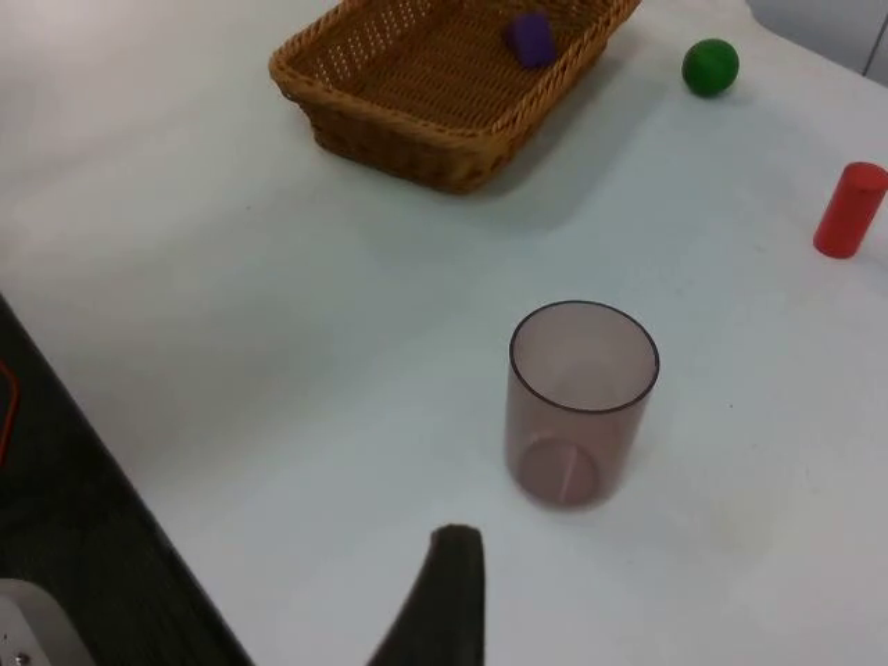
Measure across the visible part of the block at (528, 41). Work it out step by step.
Actual size ≈ 3.7 cm
Edge pixels: (509, 48), (551, 34)
Apparent size = sqrt((551 - 509)^2 + (48 - 34)^2) = 44 px
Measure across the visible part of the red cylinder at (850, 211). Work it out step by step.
Actual size ≈ 6.4 cm
Edge pixels: (831, 255), (872, 164)
Apparent size = sqrt((872 - 831)^2 + (255 - 164)^2) = 100 px
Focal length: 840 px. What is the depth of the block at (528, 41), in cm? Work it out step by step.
Depth = focal length * actual size / apparent size = 840 * 3.7 / 44 = 70.6 cm
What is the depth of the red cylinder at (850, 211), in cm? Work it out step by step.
Depth = focal length * actual size / apparent size = 840 * 6.4 / 100 = 53.8 cm
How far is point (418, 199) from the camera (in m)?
0.615
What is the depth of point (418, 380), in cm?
50.1
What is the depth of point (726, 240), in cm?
58.9
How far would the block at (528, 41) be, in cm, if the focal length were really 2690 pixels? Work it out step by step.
Depth = focal length * actual size / apparent size = 2690 * 3.7 / 44 = 226.2 cm
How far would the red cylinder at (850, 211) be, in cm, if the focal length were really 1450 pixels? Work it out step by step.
Depth = focal length * actual size / apparent size = 1450 * 6.4 / 100 = 92.8 cm
